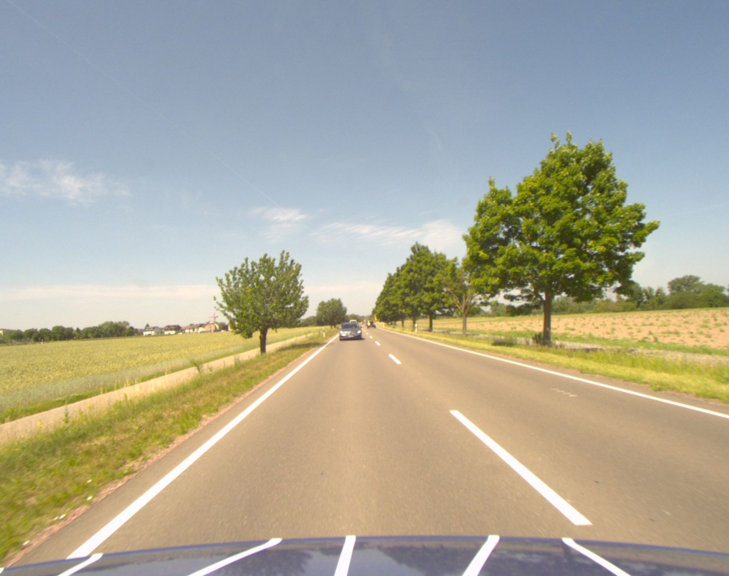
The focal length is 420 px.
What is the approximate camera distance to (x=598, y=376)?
36.0 ft

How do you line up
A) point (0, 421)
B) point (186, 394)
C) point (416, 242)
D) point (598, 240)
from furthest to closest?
1. point (416, 242)
2. point (598, 240)
3. point (0, 421)
4. point (186, 394)

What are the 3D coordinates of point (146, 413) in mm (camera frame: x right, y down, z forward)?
(-4615, 2656, 8570)

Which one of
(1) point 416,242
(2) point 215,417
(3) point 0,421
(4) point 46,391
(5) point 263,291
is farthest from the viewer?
(1) point 416,242

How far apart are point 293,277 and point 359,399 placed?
19051 mm

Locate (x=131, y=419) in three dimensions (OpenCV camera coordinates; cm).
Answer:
(-457, 257, 794)

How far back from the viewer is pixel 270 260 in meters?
26.0

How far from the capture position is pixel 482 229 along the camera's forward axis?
2031 cm

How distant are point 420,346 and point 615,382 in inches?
603

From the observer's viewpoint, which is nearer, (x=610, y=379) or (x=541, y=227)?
(x=610, y=379)

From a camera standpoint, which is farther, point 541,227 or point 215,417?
point 541,227

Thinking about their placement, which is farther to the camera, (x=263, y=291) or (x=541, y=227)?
(x=263, y=291)

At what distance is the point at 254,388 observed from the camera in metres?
10.7

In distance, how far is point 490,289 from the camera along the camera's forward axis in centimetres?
2162

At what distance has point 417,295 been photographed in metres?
50.8

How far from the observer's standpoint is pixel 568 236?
59.6 feet

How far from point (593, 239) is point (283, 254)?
17.7 m

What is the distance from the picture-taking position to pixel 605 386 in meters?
9.77

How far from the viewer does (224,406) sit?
27.2 ft

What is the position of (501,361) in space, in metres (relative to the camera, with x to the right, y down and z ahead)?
(5.01, 2.72, 15.51)

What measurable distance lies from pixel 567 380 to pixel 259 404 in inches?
298

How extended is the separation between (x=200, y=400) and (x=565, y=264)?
1487 centimetres

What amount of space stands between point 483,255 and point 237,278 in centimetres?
1545
